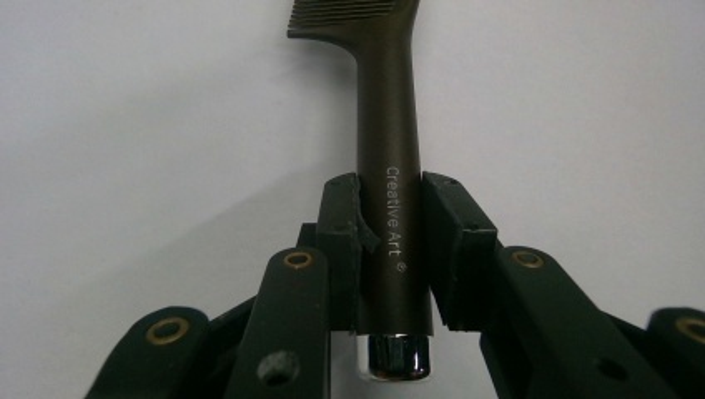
What's the as-the-crow-flies distance from the spot at (350, 266) to the dark comb handle seen at (389, 206)? Answer: It comes to 0.7 in.
Of the spot at (323, 110) and the spot at (350, 266), which one is farther from the camera? Answer: My answer is the spot at (323, 110).
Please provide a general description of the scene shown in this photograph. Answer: A dark comb with a shiny, silver-coloured end is positioned between the two black jaws of a gripper. Pale lettering runs along its handle, and the background is a plain, light-coloured surface with soft shadows.
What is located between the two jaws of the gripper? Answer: The handle of a dark comb is located between the two jaws.
What distance separates the spot at (316, 130) from the camera? Answer: Roughly 5.3 in from the viewpoint.
What's the camera depth reading for the dark comb handle seen at (389, 206)? Answer: It's 3.3 in away.
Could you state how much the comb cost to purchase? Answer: The price of the comb cannot be determined from the photograph.
